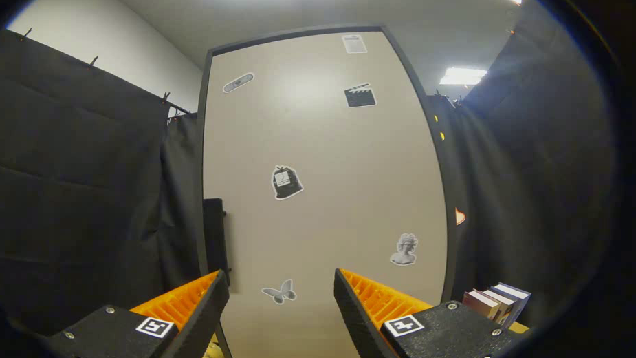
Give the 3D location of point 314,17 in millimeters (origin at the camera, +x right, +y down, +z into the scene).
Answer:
(60, -1883, 1700)

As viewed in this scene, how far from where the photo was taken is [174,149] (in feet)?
3.229

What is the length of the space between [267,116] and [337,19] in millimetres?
2306

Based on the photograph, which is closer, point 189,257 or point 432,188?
point 432,188

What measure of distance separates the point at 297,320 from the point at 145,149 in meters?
1.222

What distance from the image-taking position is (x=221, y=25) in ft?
5.422

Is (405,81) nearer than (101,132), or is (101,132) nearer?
(405,81)

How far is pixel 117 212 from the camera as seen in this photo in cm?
71.9

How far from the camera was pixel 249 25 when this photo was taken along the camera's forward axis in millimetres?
1728

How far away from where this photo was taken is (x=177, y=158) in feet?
3.201

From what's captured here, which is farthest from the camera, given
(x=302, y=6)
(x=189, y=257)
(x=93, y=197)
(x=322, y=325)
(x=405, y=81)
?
(x=302, y=6)

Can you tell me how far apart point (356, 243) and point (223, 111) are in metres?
0.302

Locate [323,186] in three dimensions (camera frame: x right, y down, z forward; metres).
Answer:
(0.008, 0.012, 0.289)

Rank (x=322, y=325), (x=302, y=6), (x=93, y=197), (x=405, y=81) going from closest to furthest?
(x=322, y=325)
(x=405, y=81)
(x=93, y=197)
(x=302, y=6)

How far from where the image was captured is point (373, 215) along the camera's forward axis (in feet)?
0.921

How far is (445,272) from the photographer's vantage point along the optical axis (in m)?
0.265

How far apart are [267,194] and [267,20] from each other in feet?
7.878

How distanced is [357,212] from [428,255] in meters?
0.131

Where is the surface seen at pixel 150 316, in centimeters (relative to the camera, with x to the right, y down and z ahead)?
(-7.6, 7.9, 6.3)

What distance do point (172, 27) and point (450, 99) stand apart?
277.6cm

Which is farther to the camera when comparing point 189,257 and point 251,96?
point 189,257

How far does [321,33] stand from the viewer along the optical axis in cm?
33.5

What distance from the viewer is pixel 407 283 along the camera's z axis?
266 mm
